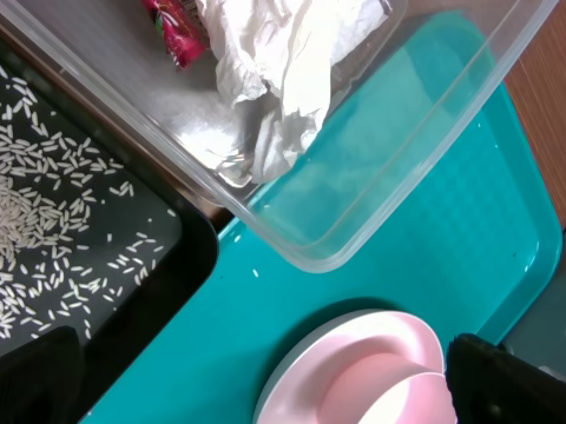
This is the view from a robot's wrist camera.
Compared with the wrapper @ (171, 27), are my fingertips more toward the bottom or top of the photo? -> bottom
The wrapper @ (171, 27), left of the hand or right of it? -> left
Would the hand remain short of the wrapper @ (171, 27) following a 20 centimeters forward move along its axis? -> no
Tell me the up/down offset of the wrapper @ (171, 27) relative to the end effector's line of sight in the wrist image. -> up by 7.2 centimeters
